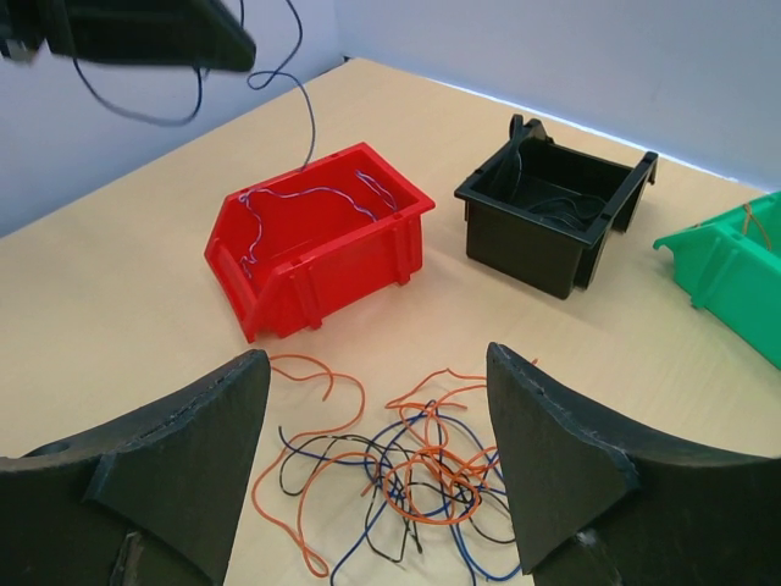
Sideways direction to move the gripper toward the black plastic bin at (x=543, y=200)?

Right.

If the robot moves its gripper to the left, does the gripper head away from the green plastic bin at (x=727, y=269)?

Yes.

The red bin at (x=281, y=231) doesn't move. Which way, right or left, does the green plastic bin at (x=727, y=269) need to travel in the image to reach it?

Left.

